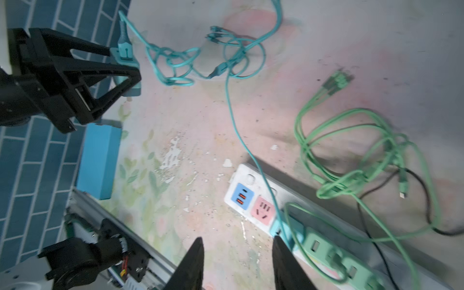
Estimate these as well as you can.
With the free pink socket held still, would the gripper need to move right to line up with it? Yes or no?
Yes.

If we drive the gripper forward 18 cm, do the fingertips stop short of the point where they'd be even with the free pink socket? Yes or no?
No.

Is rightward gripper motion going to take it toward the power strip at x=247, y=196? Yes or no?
Yes.

